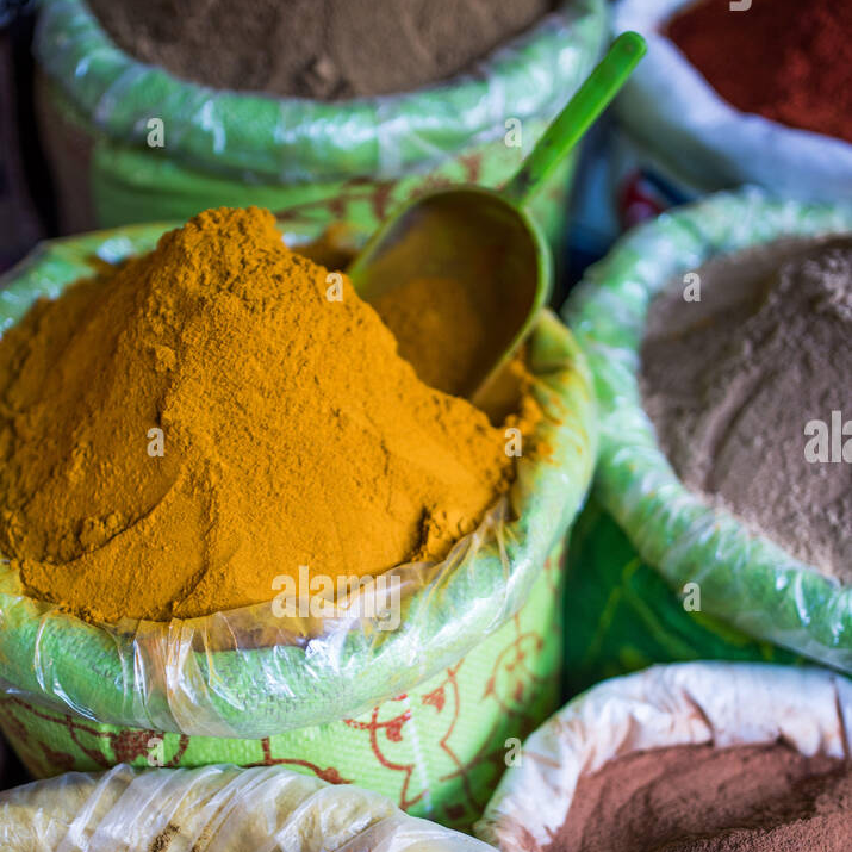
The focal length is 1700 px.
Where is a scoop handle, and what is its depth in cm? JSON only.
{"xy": [576, 116], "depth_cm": 104.0}
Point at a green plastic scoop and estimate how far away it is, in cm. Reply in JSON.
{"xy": [489, 242], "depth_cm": 107.4}
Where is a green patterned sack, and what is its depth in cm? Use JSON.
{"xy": [255, 658], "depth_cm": 86.8}
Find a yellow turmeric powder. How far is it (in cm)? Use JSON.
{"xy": [219, 433], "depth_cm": 90.7}
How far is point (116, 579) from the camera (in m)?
0.907
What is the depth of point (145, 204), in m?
1.218
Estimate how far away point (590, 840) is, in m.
0.965
